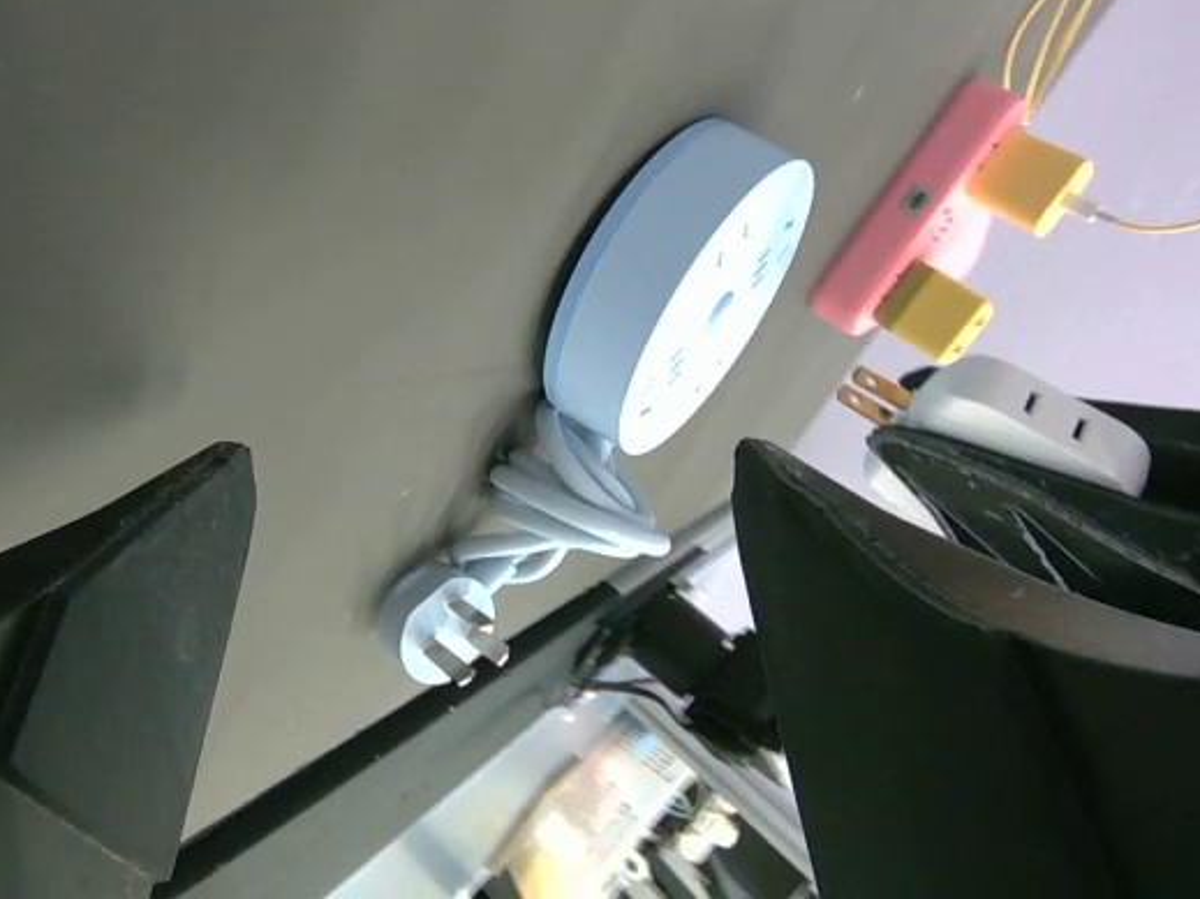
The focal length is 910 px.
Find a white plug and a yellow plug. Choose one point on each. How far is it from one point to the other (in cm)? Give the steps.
White plug: at (988, 403), depth ≈ 22.5 cm
Yellow plug: at (930, 310), depth ≈ 49.1 cm
Difference across the image ≈ 12.2 cm
Depth difference = 49.1 - 22.5 = 26.6 cm
Straight-line distance = sqrt(difference across the image^2 + depth difference^2) = sqrt(12.2^2 + 26.6^2) = 29.3 cm
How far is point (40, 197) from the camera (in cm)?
11.4
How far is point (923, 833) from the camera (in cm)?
8.1
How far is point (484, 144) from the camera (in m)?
0.18
